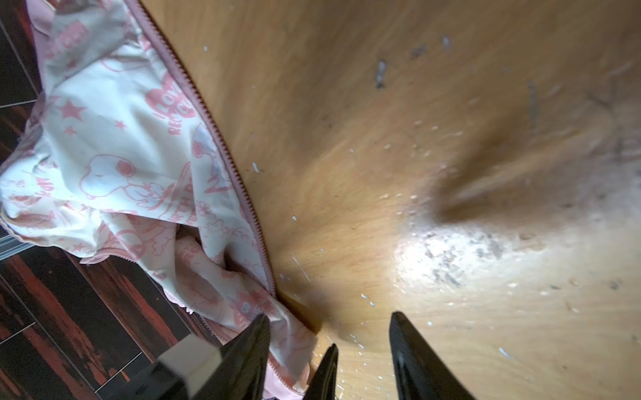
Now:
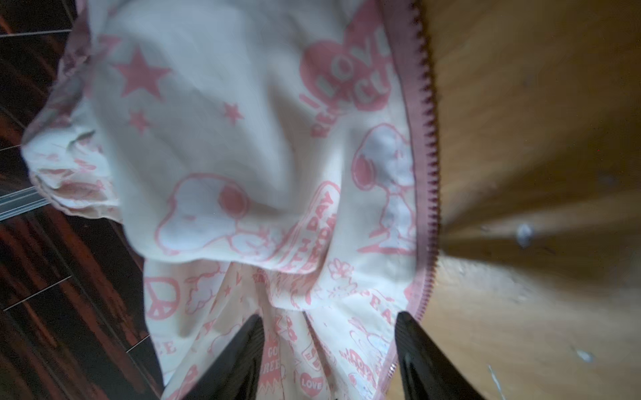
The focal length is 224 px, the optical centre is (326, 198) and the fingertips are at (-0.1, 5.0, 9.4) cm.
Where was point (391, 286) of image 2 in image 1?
[233, 213]
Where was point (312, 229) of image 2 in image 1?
[188, 191]
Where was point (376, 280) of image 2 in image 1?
[223, 210]
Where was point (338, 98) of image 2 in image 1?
[170, 113]
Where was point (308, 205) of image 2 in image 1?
[179, 175]
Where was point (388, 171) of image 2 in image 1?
[209, 146]
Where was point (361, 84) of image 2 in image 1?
[179, 105]
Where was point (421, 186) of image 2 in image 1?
[220, 149]
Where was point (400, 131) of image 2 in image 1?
[203, 123]
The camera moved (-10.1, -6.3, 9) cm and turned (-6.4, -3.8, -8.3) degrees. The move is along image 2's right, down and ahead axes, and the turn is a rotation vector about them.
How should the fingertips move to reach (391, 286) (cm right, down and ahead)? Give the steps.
In image 1: (233, 213)
Lens distortion: small
Corrected for the turn = (233, 213) rotated by (6.4, 3.8, 8.3) degrees = (250, 176)
Disparity in x = 250 - 391 = -141 px
Pixels from centre = 250 - 326 = -76 px
Depth = (focal length * move right - pixels from centre * move ahead) / disparity = (224 * (-10.1) - (-76) * 9) / (-141) = (-2262.4 - (-684)) / (-141) = -1578.4 / (-141) = 11.2 cm
Right of the camera ≈ 3.2 cm
Down from the camera ≈ 4.2 cm
Offset = (right, down, depth) - fingertips = (3.2, 4.2, 11.2) - (-0.1, 5.0, 9.4) = (3.3, -0.8, 1.8) cm
Between the fingers? no
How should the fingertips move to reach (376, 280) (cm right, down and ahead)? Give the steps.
In image 1: (223, 210)
Lens distortion: small
Corrected for the turn = (223, 210) rotated by (6.4, 3.8, 8.3) degrees = (241, 171)
Disparity in x = 241 - 376 = -135 px
Pixels from centre = 241 - 326 = -85 px
Depth = (focal length * move right - pixels from centre * move ahead) / disparity = (224 * (-10.1) - (-85) * 9) / (-135) = (-2262.4 - (-765)) / (-135) = -1497.4 / (-135) = 11.1 cm
Right of the camera ≈ 2.5 cm
Down from the camera ≈ 3.8 cm
Offset = (right, down, depth) - fingertips = (2.5, 3.8, 11.1) - (-0.1, 5.0, 9.4) = (2.6, -1.2, 1.7) cm
Between the fingers? no
